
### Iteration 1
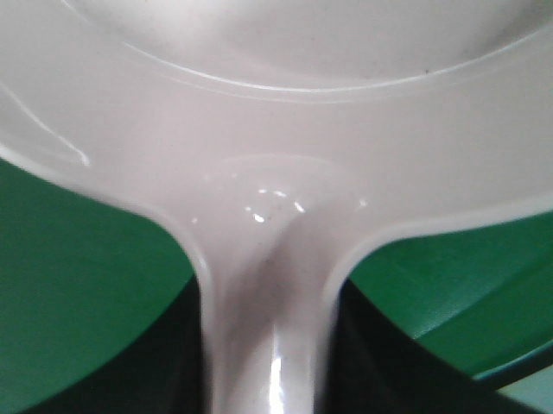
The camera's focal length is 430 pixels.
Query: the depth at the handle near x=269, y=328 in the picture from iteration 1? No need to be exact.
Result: 114 millimeters

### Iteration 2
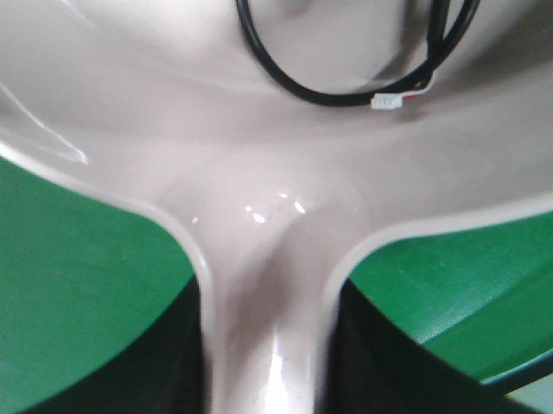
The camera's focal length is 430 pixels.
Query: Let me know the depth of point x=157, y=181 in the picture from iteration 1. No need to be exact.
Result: 114 millimeters
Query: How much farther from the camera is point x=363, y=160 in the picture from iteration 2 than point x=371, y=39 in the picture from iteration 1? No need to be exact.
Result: 31 millimeters
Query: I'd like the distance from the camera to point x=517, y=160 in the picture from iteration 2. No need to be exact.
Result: 113 millimeters
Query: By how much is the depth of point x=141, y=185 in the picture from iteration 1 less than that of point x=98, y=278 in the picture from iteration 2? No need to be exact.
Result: 104 millimeters
